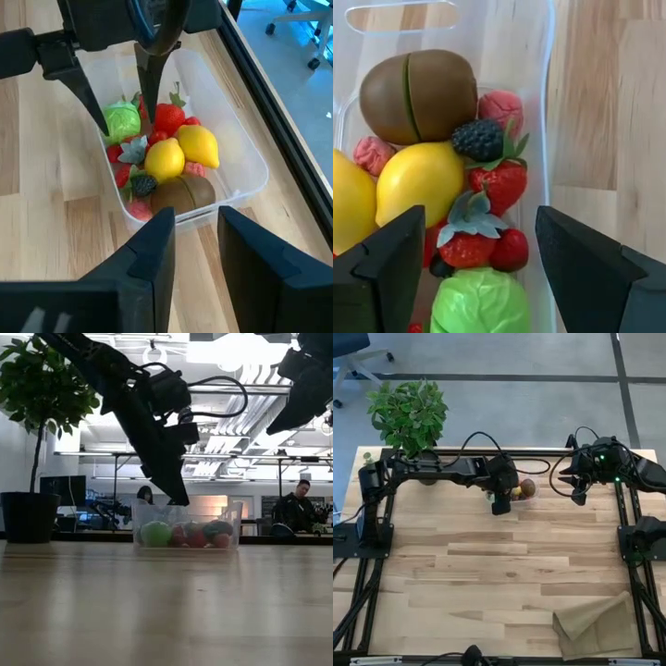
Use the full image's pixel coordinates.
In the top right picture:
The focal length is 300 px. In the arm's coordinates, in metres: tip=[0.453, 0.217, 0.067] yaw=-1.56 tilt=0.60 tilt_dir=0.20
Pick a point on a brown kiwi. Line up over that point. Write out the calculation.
Brown kiwi: at (419, 95)
Going straight down, the gripper lands at: (491, 227)
Offset right in the picture: about -0.031 m
Offset up in the picture: about 0.061 m
Picture right, in the arm's axes = (cos(yaw), sin(yaw)) = (cos(-1.56), sin(-1.56)) = (0.011, -1.000)
Picture up, in the arm's axes = (-sin(yaw), cos(yaw)) = (1.000, 0.011)
Move = offset right * picture right + offset up * picture up = -0.031 * (0.011, -1.000) + 0.061 * (1.000, 0.011) = (0.061, 0.032) m
Goal = tip + move = (0.453, 0.217) + (0.061, 0.032) = (0.514, 0.249) m
Length of the move = sqrt(0.061^2 + 0.032^2) = 0.069 m
Lined up already (within 0.02 m)? 0.069 >= 0.02, so no
